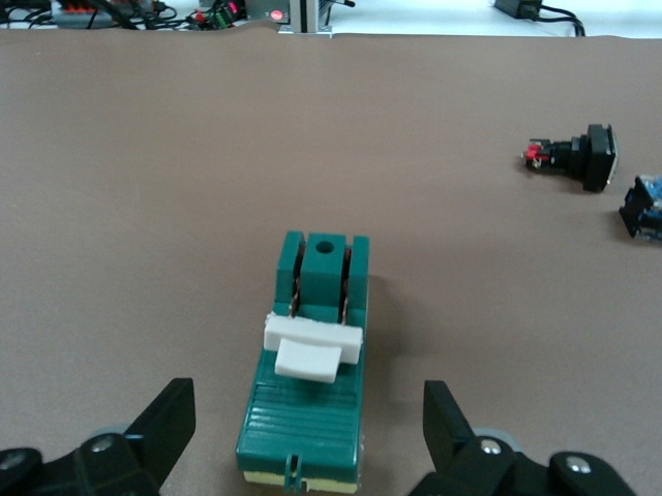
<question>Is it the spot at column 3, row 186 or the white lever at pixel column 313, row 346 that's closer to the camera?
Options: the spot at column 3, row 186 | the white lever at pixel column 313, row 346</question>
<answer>the white lever at pixel column 313, row 346</answer>
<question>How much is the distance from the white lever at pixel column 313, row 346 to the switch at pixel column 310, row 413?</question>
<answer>25 millimeters.</answer>
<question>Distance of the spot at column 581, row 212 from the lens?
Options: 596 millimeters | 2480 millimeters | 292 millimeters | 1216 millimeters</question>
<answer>292 millimeters</answer>
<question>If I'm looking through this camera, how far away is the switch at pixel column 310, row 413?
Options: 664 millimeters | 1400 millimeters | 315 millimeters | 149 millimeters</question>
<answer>149 millimeters</answer>
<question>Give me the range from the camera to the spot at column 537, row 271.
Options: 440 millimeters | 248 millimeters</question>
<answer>248 millimeters</answer>
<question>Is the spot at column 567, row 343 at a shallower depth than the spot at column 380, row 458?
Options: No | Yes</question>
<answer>No</answer>
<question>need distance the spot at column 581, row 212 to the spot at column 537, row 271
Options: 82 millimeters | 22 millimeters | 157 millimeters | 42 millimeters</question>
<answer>82 millimeters</answer>
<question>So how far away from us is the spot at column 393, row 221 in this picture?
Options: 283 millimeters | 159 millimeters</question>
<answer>283 millimeters</answer>
